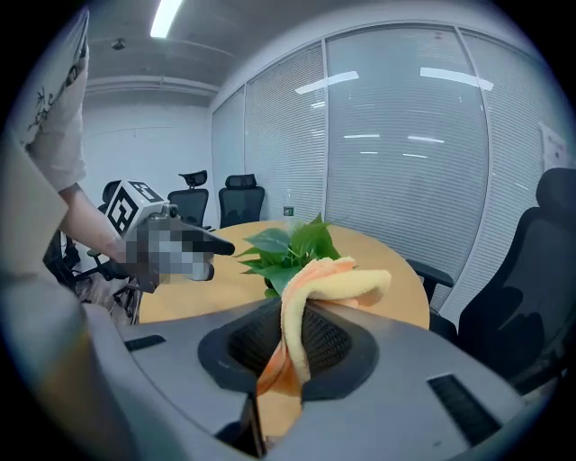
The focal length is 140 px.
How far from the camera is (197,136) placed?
6.174 feet

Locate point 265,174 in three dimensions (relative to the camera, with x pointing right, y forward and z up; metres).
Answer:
(-0.266, 1.365, 0.578)

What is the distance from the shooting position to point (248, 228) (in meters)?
0.810

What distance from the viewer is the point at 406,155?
0.606 m

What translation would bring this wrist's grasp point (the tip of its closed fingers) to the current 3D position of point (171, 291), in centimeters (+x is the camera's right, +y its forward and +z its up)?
(-33.2, 18.9, -12.4)

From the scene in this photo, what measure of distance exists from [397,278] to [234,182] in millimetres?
1553

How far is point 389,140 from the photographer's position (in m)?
0.641

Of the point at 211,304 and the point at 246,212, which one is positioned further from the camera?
the point at 246,212

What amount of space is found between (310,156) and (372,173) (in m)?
0.495

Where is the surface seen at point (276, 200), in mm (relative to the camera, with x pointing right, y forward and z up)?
(-137, 1347, 289)

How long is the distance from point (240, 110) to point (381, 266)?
2.154 metres

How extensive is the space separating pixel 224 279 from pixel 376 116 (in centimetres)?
117.9

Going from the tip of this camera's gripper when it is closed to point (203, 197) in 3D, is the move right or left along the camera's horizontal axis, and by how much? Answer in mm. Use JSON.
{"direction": "left", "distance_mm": 843}

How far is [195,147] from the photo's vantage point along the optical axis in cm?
191.5

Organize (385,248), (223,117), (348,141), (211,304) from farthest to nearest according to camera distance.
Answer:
(223,117) → (348,141) → (385,248) → (211,304)

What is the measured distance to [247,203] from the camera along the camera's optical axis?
4.575ft

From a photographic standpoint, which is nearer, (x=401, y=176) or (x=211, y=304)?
(x=211, y=304)

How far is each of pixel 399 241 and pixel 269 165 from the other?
129.6 cm

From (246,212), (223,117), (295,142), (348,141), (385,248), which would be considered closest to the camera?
(385,248)

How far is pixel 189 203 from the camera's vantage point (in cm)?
119.0

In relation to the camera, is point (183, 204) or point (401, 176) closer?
point (401, 176)

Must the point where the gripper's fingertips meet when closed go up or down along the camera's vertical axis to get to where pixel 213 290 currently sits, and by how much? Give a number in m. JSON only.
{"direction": "down", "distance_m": 0.115}

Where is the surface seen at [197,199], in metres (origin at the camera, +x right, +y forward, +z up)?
(-0.925, 1.192, 0.296)

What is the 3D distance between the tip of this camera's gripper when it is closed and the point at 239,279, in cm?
31.7

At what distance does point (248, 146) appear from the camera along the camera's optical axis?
1428 mm

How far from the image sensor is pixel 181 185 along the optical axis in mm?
1934

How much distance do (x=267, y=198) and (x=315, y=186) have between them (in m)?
0.578
